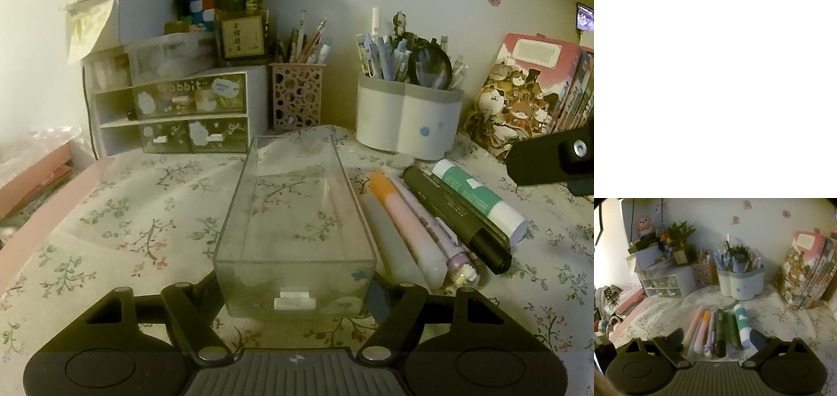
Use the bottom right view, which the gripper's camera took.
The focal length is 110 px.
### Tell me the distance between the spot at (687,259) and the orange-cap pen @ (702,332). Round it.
That's roughly 11 inches.

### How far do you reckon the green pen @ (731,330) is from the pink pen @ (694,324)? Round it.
approx 4 inches

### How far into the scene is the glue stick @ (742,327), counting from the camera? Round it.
9 inches from the camera.

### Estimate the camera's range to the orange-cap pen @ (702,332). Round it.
Maybe 10 inches.

